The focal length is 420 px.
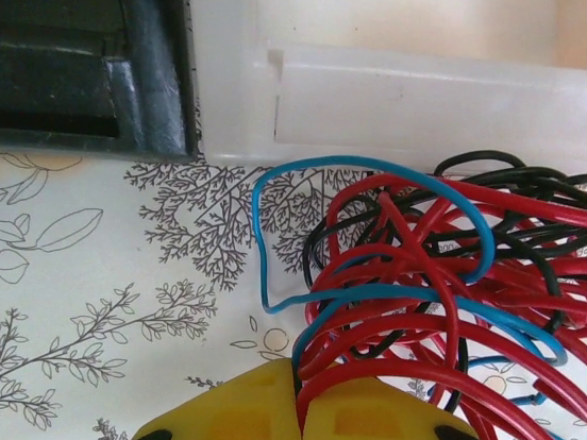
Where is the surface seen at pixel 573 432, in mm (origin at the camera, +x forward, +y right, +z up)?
(136, 94, -71)

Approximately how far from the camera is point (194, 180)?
0.403 ft

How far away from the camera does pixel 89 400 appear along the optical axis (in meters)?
0.118

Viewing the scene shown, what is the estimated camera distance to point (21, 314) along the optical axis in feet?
0.381

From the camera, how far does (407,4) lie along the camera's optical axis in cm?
12.9

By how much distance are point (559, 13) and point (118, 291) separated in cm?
16.4

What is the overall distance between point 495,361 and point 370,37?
0.109 m

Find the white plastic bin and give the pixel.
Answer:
(408,94)

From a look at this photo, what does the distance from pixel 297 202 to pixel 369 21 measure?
0.195 feet

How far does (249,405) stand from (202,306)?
0.180ft

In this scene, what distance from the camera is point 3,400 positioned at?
0.115 metres

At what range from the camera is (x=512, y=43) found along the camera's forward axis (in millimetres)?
132

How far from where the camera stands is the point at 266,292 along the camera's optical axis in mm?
124

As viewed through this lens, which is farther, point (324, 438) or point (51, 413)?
point (51, 413)

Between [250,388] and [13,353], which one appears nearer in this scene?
[250,388]

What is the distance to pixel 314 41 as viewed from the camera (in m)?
0.126

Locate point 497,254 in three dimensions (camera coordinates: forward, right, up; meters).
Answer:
(0.086, 0.043, -0.007)
